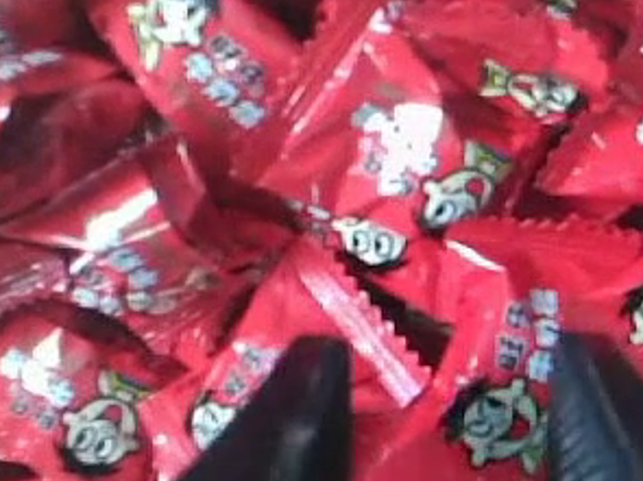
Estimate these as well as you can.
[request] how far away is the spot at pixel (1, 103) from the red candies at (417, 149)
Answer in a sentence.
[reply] The straight-line distance between the red candies at (417, 149) and the spot at pixel (1, 103) is 2 in.
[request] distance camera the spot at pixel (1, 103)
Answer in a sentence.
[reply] The camera's distance to the spot at pixel (1, 103) comes out to 6 in.
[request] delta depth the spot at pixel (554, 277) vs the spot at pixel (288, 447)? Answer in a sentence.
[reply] The distance from the camera to the spot at pixel (554, 277) exceeds that to the spot at pixel (288, 447) by 2 in.
